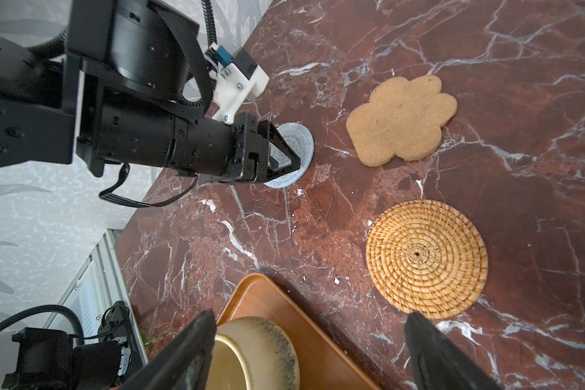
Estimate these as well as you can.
1. Determine the axial distance between the fingertips and the marble at (528, 164). A rough figure will do.
13 cm forward.
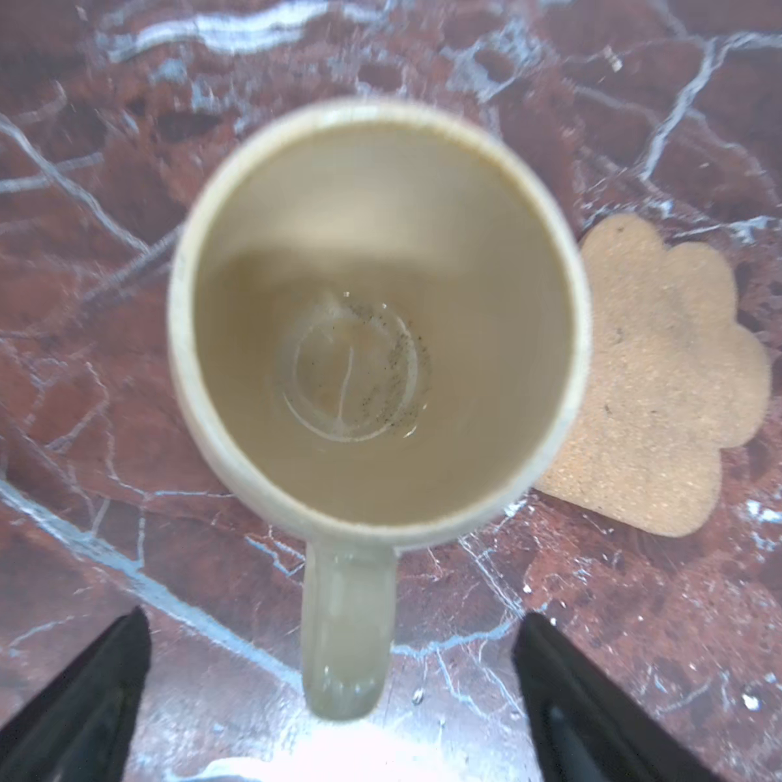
2. Determine the axial distance between the fingertips and the beige cup. A rough figure will do.
9 cm forward.
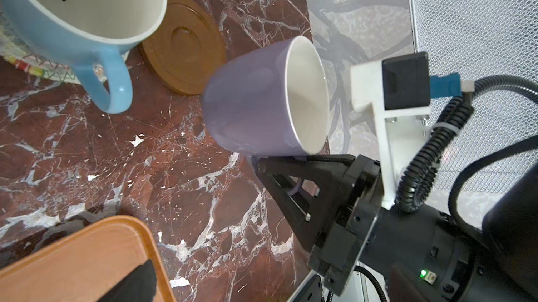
3. Determine the axial distance between the fingertips and the lavender cup. A rough figure will do.
10 cm forward.
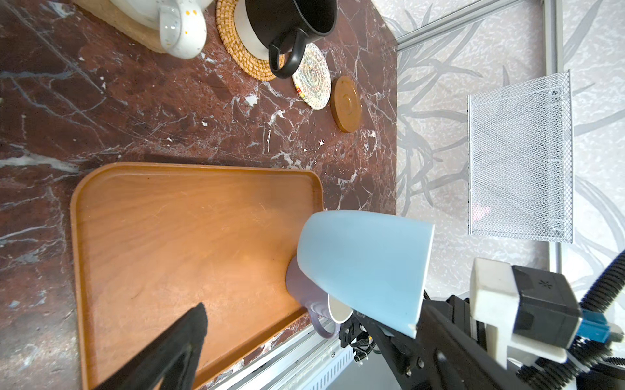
4. Determine the axial distance between the fingertips and the tray at (185, 234). A rough figure will do.
13 cm forward.
